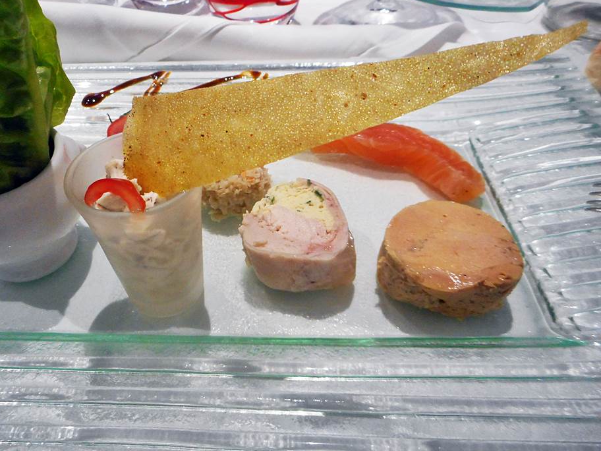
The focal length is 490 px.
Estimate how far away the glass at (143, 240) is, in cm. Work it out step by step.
Opposite edges: (100, 141), (199, 302)
Real size: about 6.3 cm
Size in pixels = sqrt((199 - 100)^2 + (302 - 141)^2) = 189 px
Depth = focal length * real size / size in pixels = 490 * 6.3 / 189 = 16.3 cm
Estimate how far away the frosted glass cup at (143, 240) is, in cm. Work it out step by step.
Opposite edges: (94, 143), (194, 307)
Real size: about 6.5 cm
Size in pixels = sqrt((194 - 94)^2 + (307 - 143)^2) = 192 px
Depth = focal length * real size / size in pixels = 490 * 6.5 / 192 = 16.6 cm
